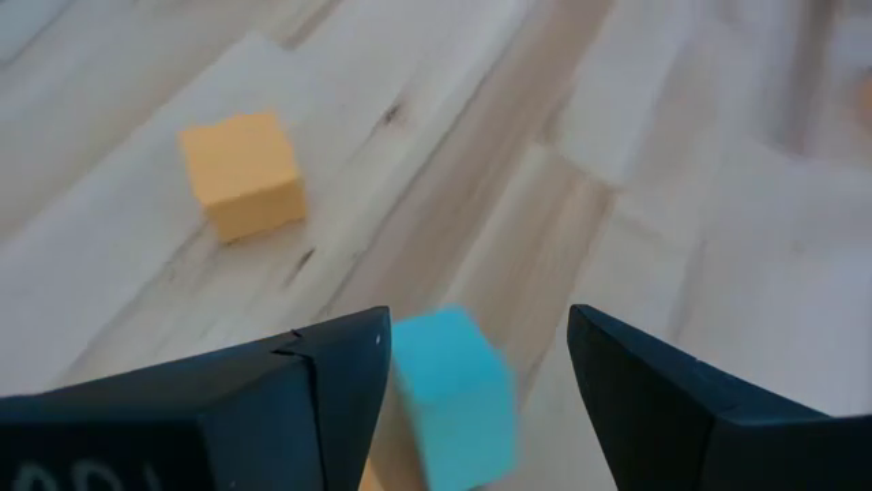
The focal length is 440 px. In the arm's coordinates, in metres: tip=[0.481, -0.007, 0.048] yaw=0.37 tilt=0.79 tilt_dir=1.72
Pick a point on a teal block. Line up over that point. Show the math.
Teal block: at (454, 396)
Going straight down, the gripper lands at: (451, 351)
Gap right in the picture ≈ 0.000 m
Gap up in the picture ≈ -0.013 m
Picture right, in the arm's axes = (cos(yaw), sin(yaw)) = (cos(0.37), sin(0.37)) = (0.932, 0.362)
Picture up, in the arm's axes = (-sin(yaw), cos(yaw)) = (-0.362, 0.932)
Move = gap right × picture right + gap up × picture up = 0.000 × (0.932, 0.362) + (-0.013) × (-0.362, 0.932) = (0.005, -0.012) m
Target = tip + move = (0.481, -0.007) + (0.005, -0.012) = (0.486, -0.019) m
Length of the move = √(0.005² + (-0.012)²) = 0.013 m
Lined up already (within 0.02 m)? 0.013 < 0.02, so yes
